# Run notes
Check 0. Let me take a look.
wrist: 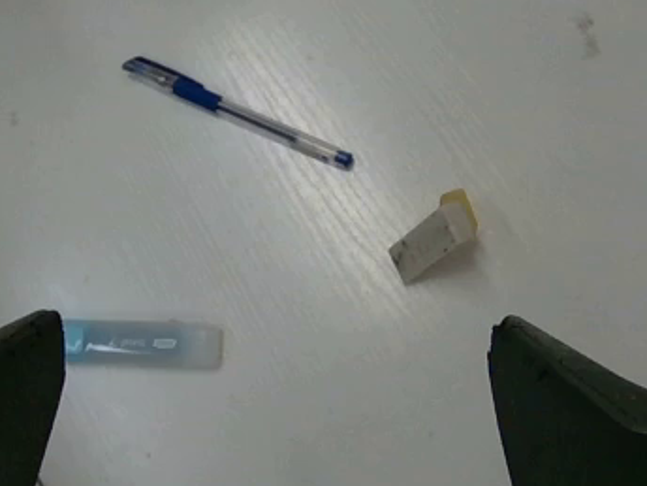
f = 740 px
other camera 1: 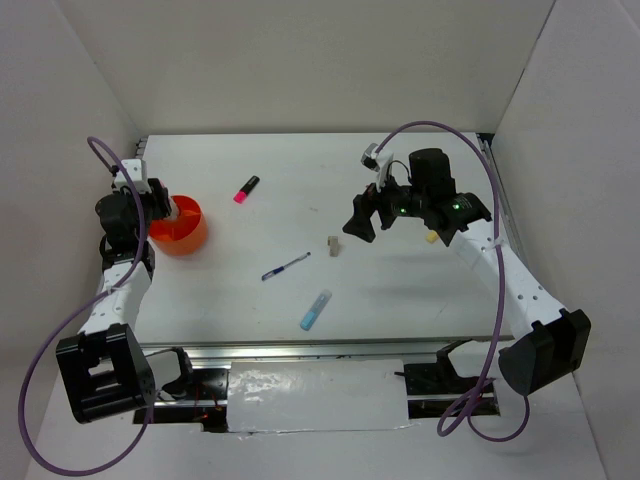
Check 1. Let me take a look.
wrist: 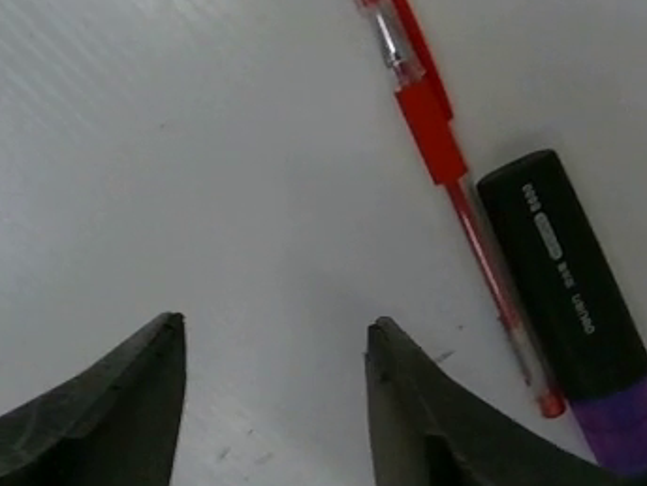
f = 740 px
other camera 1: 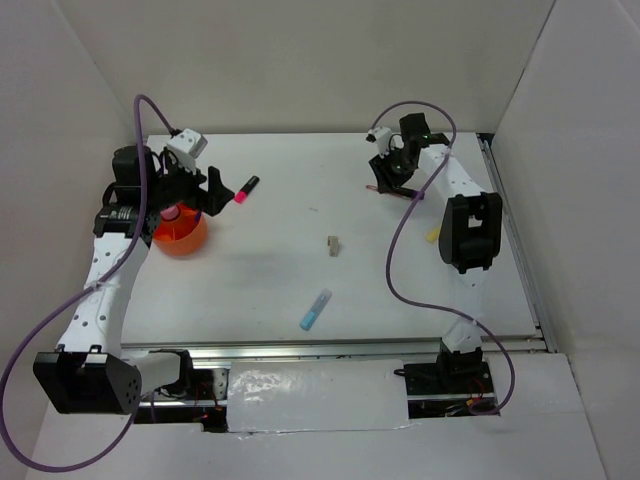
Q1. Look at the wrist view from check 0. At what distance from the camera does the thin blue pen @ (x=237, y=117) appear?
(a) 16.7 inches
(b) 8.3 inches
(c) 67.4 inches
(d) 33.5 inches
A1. a

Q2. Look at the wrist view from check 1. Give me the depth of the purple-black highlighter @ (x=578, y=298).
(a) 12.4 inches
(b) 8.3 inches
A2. b

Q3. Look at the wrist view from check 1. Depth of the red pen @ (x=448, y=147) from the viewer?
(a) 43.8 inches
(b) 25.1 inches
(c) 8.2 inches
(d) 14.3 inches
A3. c

